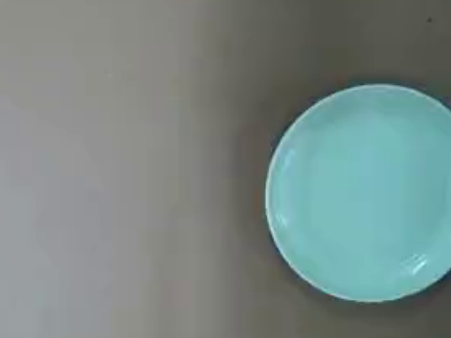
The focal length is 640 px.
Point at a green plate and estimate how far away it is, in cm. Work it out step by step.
Pixel: (376, 173)
Endpoints: (374, 86), (374, 301)
Size in pixels = 301 - 86 = 215 px
Physical size ≈ 20.0 cm
Distance from the camera = focal length · physical size / size in pixels = 640 · 20.0 / 215 = 59.5 cm
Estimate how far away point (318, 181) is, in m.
0.59
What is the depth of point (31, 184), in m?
0.60
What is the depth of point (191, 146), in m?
0.60
